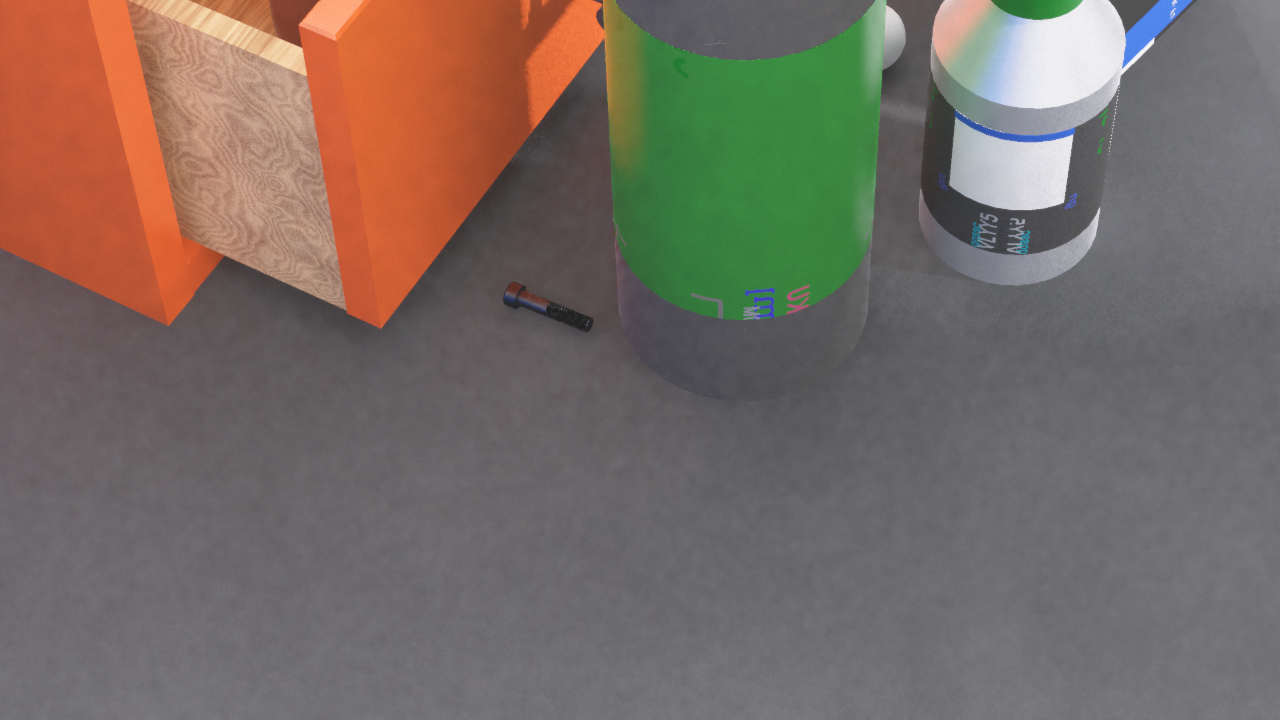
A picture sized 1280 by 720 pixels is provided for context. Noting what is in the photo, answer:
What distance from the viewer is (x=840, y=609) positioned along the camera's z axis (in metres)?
0.849

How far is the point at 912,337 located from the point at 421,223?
0.496ft

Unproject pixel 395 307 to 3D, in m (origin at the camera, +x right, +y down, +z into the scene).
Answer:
(-0.073, -0.016, 0.896)

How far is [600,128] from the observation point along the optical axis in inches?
37.70

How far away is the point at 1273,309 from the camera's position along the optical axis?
908mm

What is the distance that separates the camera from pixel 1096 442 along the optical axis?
2.890ft

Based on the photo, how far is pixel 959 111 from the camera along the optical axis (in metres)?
0.865

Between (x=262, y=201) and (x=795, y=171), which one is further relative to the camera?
(x=262, y=201)

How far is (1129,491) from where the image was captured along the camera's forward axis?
87.0cm

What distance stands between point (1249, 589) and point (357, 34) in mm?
294

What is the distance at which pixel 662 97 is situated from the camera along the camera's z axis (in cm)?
79.4

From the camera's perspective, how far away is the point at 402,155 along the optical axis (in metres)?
0.857

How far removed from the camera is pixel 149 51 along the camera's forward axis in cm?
84.8

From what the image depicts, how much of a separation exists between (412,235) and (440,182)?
1.8 cm

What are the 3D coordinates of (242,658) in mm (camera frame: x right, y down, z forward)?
(-112, 84, 844)

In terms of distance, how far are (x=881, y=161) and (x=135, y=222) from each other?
0.235 m

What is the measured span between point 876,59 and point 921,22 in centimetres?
18.0

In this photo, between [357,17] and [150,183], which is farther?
[150,183]

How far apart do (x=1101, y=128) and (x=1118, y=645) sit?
15.0cm

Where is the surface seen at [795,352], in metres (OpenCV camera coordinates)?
(0.045, -0.002, 0.878)
